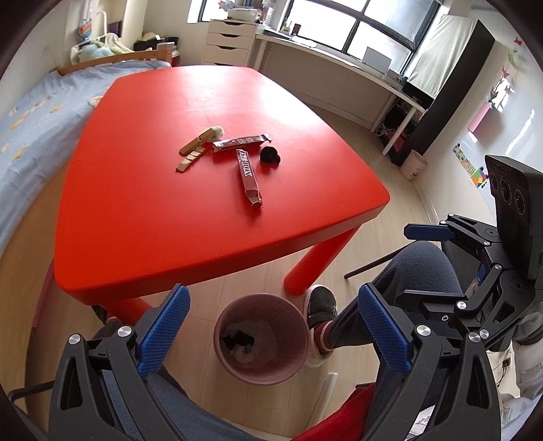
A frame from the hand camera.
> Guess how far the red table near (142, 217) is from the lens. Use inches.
Around 7 in
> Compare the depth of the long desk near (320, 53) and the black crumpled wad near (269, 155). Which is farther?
The long desk
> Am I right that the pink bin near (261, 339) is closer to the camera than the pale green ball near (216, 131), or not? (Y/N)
N
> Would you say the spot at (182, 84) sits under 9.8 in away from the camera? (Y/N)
N
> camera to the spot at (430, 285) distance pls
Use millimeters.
Around 210 mm
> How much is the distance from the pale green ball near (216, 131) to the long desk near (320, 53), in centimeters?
Around 133 cm
